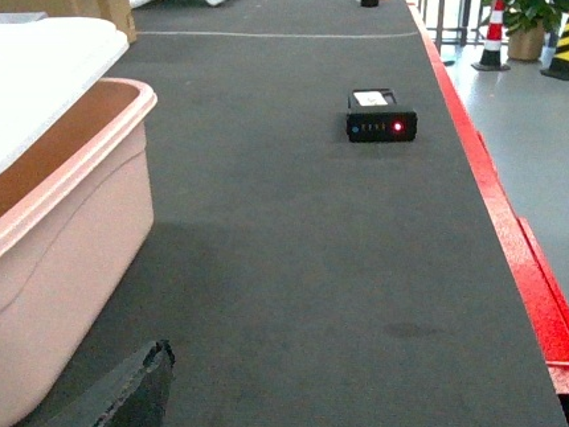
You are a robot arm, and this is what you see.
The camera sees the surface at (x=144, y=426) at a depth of 92 mm.
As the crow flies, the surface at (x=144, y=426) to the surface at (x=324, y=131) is 752 mm.
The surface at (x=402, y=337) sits 408 mm from the camera.
